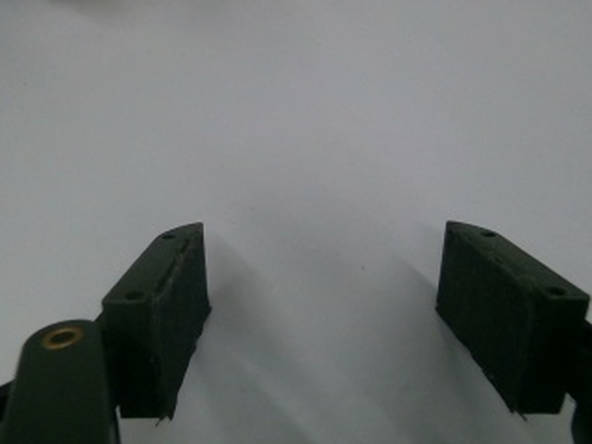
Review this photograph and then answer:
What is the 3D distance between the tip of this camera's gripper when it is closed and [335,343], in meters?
0.028

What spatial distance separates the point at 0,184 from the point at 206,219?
0.073 meters

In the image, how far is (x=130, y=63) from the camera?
16.4 cm

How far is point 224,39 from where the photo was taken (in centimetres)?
17.1

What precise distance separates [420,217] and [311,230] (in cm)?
3.6

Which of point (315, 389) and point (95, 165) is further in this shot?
point (95, 165)

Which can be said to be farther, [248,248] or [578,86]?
[578,86]

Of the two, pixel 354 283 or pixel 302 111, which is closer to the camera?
pixel 354 283

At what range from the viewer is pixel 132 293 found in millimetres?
67

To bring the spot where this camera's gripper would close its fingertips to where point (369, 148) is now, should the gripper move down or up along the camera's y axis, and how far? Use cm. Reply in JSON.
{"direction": "up", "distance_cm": 3.3}

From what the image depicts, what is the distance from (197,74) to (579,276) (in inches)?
5.97

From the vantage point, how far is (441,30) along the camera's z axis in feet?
0.571

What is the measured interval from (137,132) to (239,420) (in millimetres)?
104

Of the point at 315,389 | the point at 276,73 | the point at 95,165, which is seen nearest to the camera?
the point at 315,389

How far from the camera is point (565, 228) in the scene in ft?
0.427

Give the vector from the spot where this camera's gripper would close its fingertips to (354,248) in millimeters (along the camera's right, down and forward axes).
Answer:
(11, 2, 13)

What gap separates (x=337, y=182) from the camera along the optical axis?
13.8cm

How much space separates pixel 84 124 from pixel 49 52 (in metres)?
0.047

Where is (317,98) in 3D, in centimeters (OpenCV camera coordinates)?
(0.8, -4.7, 15.5)

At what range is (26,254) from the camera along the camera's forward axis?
12.4 centimetres

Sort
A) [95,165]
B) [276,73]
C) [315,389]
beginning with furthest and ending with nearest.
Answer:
[276,73] > [95,165] > [315,389]

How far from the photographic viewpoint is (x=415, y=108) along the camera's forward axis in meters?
0.153

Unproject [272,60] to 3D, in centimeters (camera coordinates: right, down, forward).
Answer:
(-1.0, -6.6, 16.5)

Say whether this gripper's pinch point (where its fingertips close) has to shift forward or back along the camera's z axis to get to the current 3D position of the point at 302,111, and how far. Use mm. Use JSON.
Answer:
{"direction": "forward", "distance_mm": 39}

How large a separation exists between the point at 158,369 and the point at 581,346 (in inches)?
2.73

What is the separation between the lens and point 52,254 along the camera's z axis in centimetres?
12.4

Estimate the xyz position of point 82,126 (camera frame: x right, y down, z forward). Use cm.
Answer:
(-7.9, -3.5, 14.8)
